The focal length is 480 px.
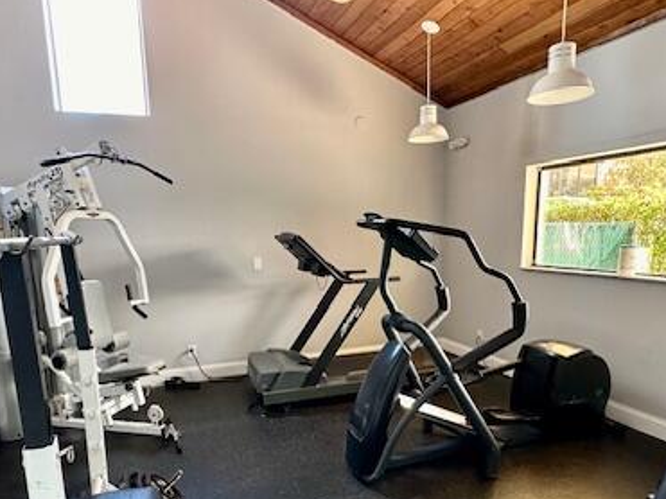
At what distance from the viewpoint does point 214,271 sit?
4342 mm

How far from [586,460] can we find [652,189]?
179cm

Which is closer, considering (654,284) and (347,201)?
(654,284)

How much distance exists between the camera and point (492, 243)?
14.5 ft

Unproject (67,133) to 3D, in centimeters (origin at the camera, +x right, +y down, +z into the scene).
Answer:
(-208, -87, 386)

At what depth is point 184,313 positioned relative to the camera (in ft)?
13.9

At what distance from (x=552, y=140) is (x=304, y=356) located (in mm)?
2730

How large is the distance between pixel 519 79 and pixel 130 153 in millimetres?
3235

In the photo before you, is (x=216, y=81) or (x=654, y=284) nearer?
(x=654, y=284)

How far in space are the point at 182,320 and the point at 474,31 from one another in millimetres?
3301

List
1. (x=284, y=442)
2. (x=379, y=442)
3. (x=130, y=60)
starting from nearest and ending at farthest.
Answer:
1. (x=379, y=442)
2. (x=284, y=442)
3. (x=130, y=60)

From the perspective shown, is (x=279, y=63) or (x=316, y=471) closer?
(x=316, y=471)

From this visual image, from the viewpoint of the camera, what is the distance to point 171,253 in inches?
165

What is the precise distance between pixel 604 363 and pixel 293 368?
2.16 m

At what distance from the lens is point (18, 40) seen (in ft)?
12.2

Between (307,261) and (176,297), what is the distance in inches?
51.5

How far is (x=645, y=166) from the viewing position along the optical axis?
324cm

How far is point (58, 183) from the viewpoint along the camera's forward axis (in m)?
2.79

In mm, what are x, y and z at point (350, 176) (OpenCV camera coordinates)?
(172, -681, 4856)

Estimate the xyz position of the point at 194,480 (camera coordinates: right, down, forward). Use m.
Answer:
(-0.77, 1.28, 2.50)

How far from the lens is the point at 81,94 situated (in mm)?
4031

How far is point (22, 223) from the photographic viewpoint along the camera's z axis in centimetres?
306

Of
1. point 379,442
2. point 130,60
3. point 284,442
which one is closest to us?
point 379,442
